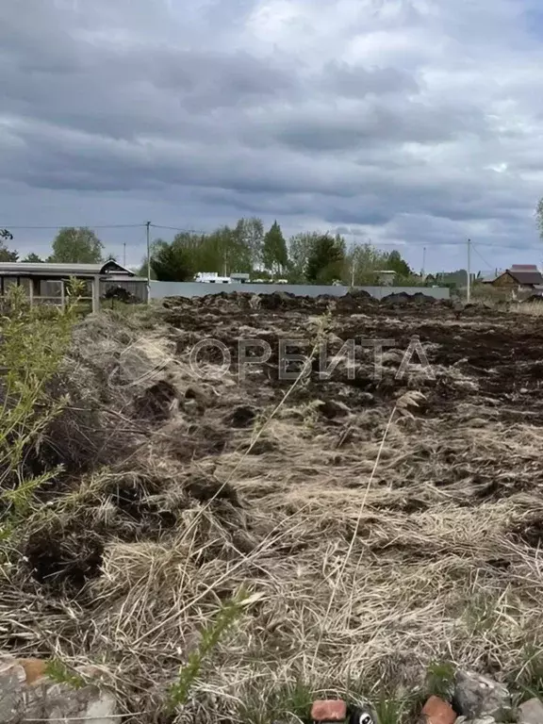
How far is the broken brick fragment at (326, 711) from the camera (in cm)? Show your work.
Endpoints: (310, 712), (346, 710)
Real size ~ 11.3 cm
Size in pixels = sqrt((346 - 310)**2 + (712 - 710)**2) = 36 px
Focal length ~ 720 px
Depth = focal length * real size / size in pixels = 720 * 11.3 / 36 = 226.0 cm
